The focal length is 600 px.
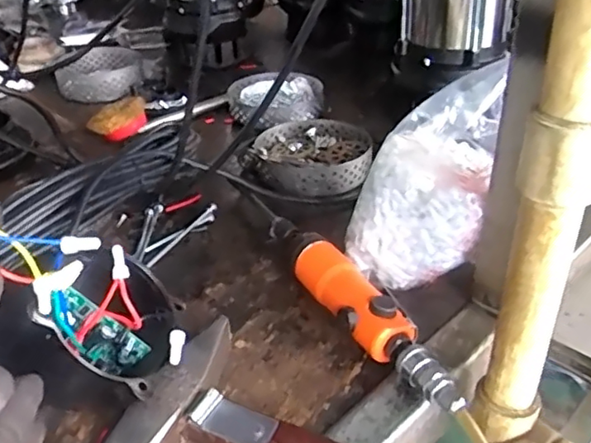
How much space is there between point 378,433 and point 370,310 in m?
0.086

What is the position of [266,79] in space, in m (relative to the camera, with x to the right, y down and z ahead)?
(-0.043, -0.209, 0.878)

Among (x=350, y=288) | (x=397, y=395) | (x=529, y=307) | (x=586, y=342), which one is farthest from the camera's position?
(x=586, y=342)

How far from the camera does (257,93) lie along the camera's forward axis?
0.879m

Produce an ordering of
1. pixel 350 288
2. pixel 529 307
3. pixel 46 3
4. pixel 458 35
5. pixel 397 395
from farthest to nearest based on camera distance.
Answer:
1. pixel 46 3
2. pixel 458 35
3. pixel 350 288
4. pixel 397 395
5. pixel 529 307

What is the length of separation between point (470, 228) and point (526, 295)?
0.105 metres

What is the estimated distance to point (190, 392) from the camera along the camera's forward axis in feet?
1.234

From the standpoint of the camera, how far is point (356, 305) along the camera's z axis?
1.429 ft

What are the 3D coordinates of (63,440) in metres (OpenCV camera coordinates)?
(-0.151, 0.143, 0.387)

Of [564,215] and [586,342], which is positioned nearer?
[564,215]

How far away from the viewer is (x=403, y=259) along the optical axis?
1.578ft

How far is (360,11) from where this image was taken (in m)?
0.997

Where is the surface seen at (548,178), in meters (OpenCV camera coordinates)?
(0.130, -0.022, 0.305)

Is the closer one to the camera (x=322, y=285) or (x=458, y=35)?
(x=322, y=285)

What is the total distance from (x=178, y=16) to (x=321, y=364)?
2.328ft

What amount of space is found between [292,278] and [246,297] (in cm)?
4.3

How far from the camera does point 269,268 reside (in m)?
0.538

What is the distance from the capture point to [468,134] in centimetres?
51.0

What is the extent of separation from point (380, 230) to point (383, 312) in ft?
0.275

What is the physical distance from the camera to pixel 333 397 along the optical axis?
409mm

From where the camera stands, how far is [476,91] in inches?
19.20

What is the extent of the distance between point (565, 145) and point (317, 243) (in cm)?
24.2

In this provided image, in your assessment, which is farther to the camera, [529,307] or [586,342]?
[586,342]
